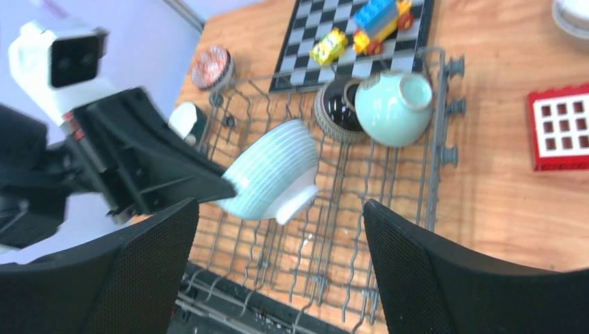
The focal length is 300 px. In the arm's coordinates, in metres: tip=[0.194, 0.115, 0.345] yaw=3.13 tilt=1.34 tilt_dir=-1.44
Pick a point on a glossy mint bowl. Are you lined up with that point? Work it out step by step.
Glossy mint bowl: pixel (271, 174)
Going straight down, the gripper lands at: (416, 265)
Error right in the picture ≈ -0.048 m
Error up in the picture ≈ 0.046 m
Picture right, in the arm's axes = (cos(yaw), sin(yaw)) = (cos(3.13), sin(3.13)) = (-1.000, 0.012)
Picture up, in the arm's axes = (-sin(yaw), cos(yaw)) = (-0.012, -1.000)
Move = error right * picture right + error up * picture up = -0.048 * (-1.000, 0.012) + 0.046 * (-0.012, -1.000) = (0.047, -0.047) m
Target = tip + move = (0.194, 0.115) + (0.047, -0.047) = (0.241, 0.068) m
Distance to move = sqrt(0.047^2 + (-0.047)^2) = 0.066 m
Lined up (within 0.02 m)? 0.066 >= 0.02, so no
